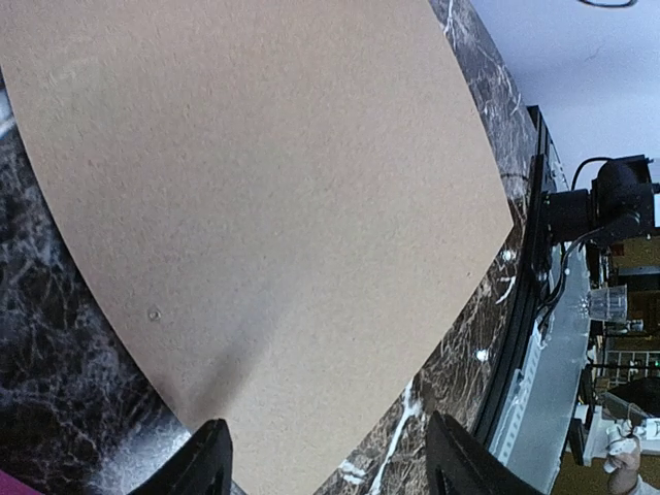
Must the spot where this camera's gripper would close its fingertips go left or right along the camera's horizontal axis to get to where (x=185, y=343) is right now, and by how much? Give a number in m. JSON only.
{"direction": "left", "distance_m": 0.049}

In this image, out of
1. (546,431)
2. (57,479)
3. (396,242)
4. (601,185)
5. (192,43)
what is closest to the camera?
(57,479)

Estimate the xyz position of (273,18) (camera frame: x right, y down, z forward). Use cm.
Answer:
(-2.3, -11.3, 14.7)

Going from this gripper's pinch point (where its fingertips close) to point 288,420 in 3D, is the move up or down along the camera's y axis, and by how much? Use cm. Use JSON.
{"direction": "down", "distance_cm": 1.8}

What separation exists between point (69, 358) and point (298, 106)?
0.137m

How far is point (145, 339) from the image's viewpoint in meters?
0.105

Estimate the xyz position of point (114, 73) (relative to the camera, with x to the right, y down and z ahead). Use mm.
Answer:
(-73, -62, 101)

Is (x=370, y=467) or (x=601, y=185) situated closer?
(x=370, y=467)

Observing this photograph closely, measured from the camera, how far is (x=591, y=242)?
0.316 metres

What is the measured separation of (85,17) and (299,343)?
15.7 centimetres

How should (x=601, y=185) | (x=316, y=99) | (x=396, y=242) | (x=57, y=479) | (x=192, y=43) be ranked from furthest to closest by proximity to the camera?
(x=601, y=185) > (x=396, y=242) > (x=316, y=99) > (x=192, y=43) > (x=57, y=479)

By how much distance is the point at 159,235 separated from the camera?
111mm

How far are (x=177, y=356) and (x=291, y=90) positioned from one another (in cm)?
12.2

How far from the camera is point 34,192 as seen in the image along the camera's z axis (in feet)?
0.275

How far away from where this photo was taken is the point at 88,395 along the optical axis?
0.090 metres

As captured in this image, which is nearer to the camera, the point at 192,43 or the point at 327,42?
the point at 192,43

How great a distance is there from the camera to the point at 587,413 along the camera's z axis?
1.997 feet

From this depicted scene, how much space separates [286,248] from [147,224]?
0.056 m

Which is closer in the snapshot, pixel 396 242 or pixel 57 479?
pixel 57 479

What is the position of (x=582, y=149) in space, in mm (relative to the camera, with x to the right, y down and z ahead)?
(445, -170, 473)

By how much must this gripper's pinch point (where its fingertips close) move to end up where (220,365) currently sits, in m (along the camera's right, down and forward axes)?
(-0.039, -0.011, 0.029)

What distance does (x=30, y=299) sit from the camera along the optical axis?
0.081 metres

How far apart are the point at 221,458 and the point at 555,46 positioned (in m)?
0.581

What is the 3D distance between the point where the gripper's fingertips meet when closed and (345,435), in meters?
0.075

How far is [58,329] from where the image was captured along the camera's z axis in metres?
0.086

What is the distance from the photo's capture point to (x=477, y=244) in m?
0.254

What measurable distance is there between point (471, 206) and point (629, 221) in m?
0.199
